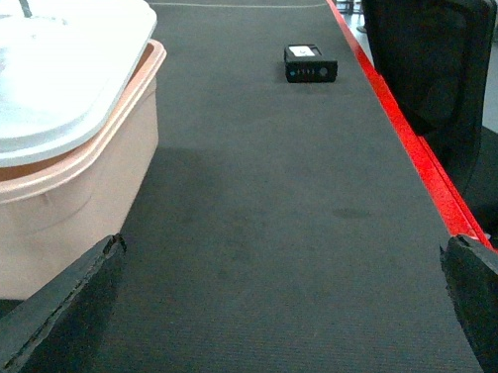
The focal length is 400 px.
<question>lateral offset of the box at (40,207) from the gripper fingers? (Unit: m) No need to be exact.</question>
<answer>0.15 m left</answer>
